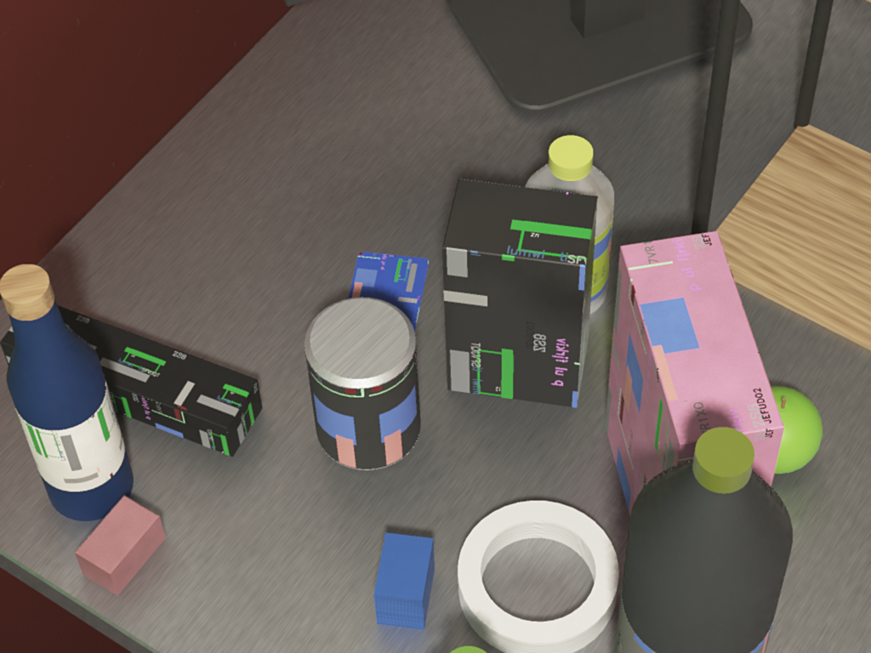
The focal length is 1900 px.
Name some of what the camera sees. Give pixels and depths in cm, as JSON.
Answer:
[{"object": "block", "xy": [404, 581], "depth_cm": 123.0}, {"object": "bottle", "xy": [704, 555], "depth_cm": 99.1}]

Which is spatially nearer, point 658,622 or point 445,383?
point 658,622

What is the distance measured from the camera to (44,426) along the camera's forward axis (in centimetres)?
121.4

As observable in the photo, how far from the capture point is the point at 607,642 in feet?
4.088

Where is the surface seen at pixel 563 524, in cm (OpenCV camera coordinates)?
(8.6, 13.2, 127.2)

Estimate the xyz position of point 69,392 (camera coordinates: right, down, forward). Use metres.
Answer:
(-0.230, 0.041, 1.195)

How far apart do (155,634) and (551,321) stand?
13.21 inches

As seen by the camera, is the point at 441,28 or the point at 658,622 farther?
the point at 441,28

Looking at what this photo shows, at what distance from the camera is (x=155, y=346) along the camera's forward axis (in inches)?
53.12

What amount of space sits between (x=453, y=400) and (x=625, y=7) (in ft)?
1.277

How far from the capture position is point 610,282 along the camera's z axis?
1420 mm

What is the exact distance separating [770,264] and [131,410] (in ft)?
1.583

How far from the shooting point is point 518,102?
1.516 m

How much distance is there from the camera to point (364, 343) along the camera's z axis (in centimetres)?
125.7

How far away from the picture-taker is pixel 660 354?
1.129 m

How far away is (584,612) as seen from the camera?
4.044ft

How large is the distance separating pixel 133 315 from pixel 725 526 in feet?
1.908
